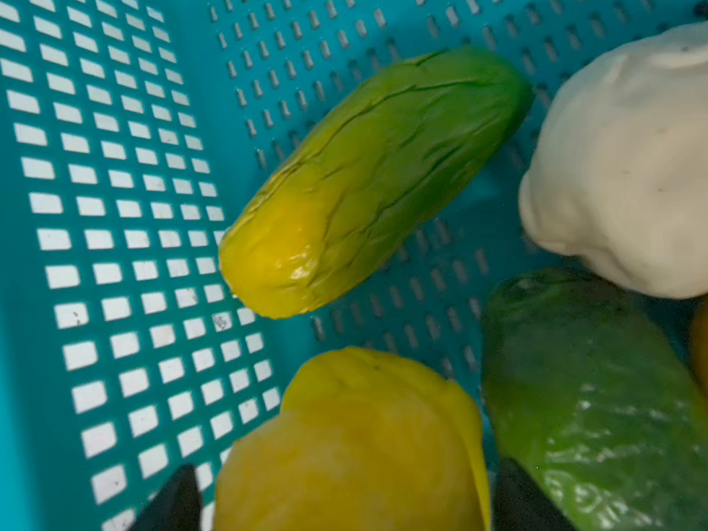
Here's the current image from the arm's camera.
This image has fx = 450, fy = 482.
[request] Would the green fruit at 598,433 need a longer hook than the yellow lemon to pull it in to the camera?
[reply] yes
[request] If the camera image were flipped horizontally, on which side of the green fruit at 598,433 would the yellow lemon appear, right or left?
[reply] right
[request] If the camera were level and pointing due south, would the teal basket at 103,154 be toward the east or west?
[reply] east
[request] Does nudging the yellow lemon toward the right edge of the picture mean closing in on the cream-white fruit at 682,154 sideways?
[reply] yes
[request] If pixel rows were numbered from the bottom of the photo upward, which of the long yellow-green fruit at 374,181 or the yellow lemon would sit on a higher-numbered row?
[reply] the long yellow-green fruit
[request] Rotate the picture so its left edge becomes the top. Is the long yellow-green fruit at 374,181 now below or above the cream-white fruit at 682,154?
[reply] above
